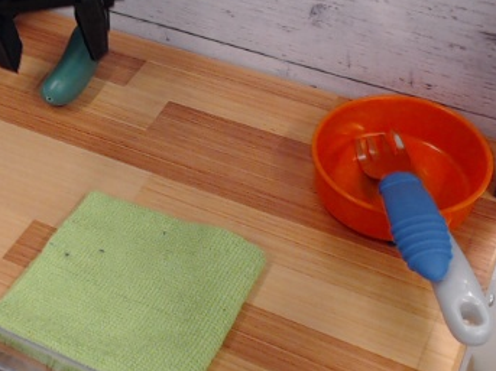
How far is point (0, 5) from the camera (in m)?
0.499
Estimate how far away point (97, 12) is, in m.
0.489
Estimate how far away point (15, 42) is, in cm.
53.6
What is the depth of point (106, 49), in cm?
51.7
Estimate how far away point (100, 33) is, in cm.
50.4
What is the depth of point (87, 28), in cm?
49.9
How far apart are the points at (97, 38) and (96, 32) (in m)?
0.005
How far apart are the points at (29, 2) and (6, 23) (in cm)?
3.3
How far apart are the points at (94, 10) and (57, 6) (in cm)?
2.5
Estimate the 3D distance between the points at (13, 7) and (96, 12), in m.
0.049
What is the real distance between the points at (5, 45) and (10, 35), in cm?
1.5
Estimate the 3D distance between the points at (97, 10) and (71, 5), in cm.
1.9
